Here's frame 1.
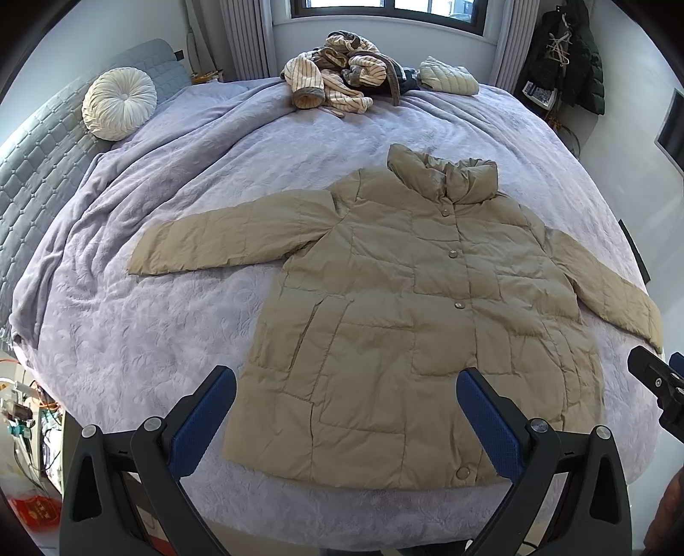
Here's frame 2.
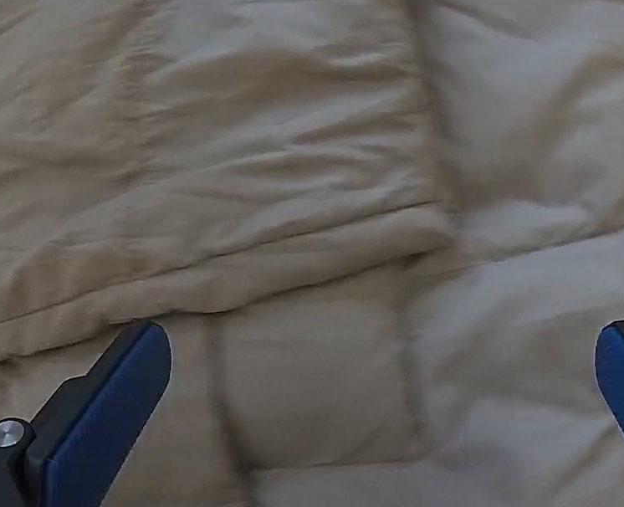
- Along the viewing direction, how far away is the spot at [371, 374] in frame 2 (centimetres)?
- 16.7 centimetres
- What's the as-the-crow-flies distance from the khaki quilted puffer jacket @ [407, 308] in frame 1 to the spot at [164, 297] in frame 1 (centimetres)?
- 41.7 centimetres
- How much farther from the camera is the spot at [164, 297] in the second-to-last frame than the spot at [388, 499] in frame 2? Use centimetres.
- 24.7 centimetres
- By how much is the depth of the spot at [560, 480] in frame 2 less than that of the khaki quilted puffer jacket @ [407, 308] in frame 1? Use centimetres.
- 21.3 centimetres
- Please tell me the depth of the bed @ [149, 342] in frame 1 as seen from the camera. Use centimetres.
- 36.1 centimetres
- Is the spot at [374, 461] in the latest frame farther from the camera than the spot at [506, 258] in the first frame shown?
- no
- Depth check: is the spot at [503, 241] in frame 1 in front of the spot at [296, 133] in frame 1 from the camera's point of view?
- yes
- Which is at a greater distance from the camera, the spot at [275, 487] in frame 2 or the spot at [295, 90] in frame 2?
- the spot at [295, 90] in frame 2
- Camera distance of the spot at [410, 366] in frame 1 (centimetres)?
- 31.4 centimetres
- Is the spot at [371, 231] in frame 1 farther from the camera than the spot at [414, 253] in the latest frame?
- yes
